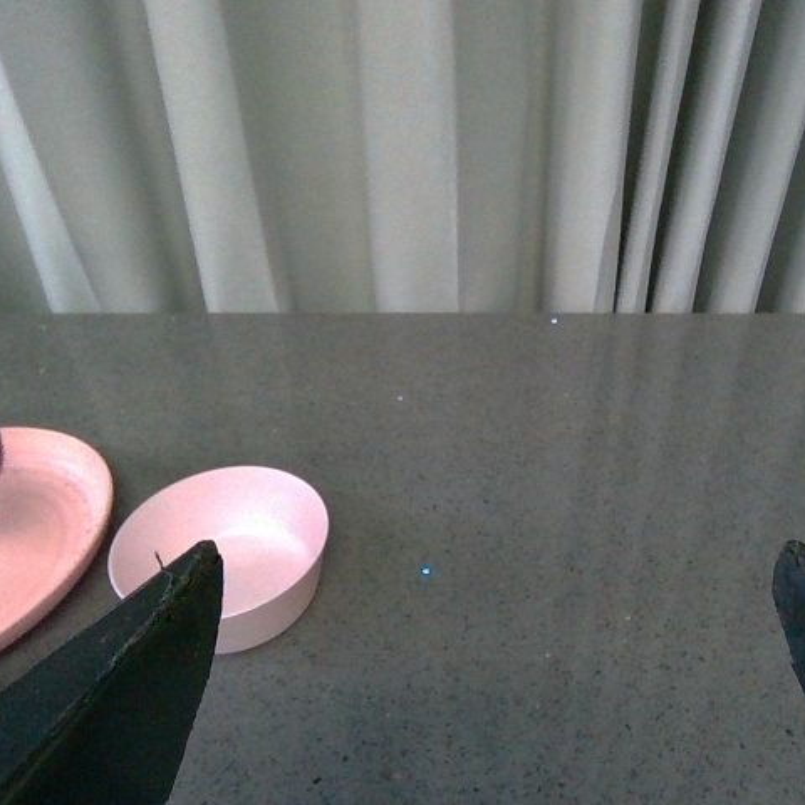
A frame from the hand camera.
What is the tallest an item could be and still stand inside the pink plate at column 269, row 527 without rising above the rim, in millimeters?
37
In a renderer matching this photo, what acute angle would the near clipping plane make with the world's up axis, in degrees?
32
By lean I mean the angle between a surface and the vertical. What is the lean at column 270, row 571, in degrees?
88
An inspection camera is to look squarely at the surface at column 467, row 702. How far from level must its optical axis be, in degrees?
90
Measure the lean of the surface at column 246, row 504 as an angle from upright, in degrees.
28
